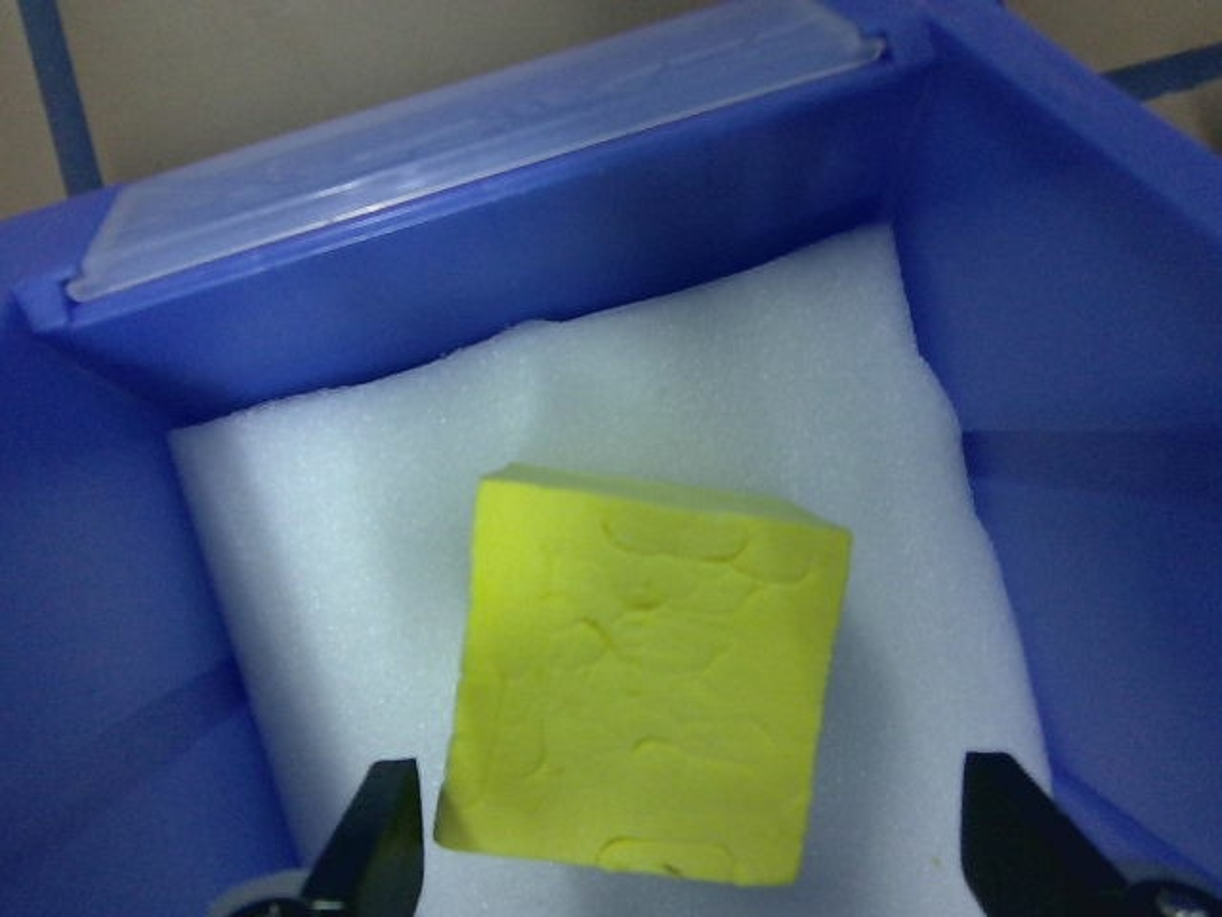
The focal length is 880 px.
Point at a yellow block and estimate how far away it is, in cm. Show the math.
Position in the image: (640, 688)
Endpoints: (621, 872), (666, 500)
Apparent size = √((666 − 621)² + (872 − 500)²) = 375 px
Physical size ≈ 6.0 cm
Distance from the camera = focal length × physical size ÷ apparent size = 880 × 6.0 ÷ 375 = 14.1 cm
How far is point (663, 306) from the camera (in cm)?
20.4
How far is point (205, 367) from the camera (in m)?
0.187
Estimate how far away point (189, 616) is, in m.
0.191
